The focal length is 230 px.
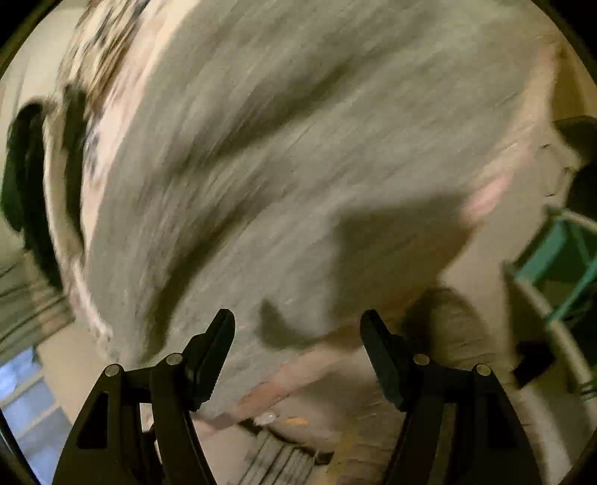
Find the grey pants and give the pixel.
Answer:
(299,168)

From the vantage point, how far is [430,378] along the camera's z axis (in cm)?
5.4

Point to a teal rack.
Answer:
(560, 261)

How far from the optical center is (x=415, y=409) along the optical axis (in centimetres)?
4.4

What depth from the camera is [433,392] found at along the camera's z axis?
48mm
